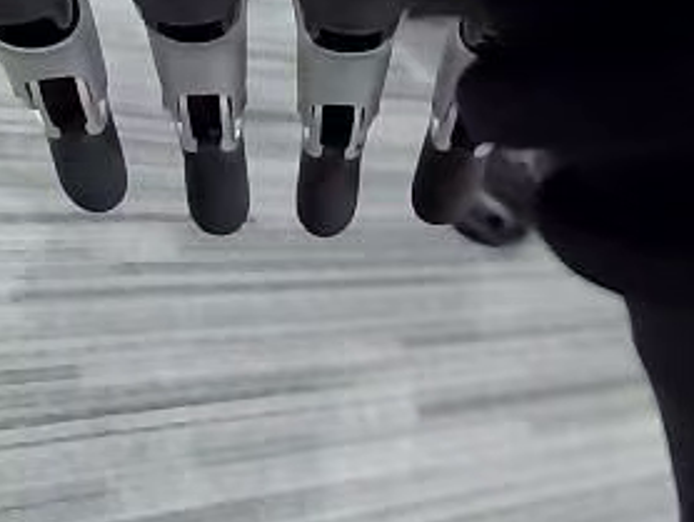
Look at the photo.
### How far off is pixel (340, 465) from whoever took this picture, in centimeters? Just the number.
65.2

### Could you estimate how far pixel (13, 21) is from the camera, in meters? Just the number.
0.111

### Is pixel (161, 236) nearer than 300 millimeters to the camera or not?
no

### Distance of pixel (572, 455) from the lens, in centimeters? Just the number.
77.3

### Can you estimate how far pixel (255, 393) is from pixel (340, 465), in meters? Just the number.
0.099

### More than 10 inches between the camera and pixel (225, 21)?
no

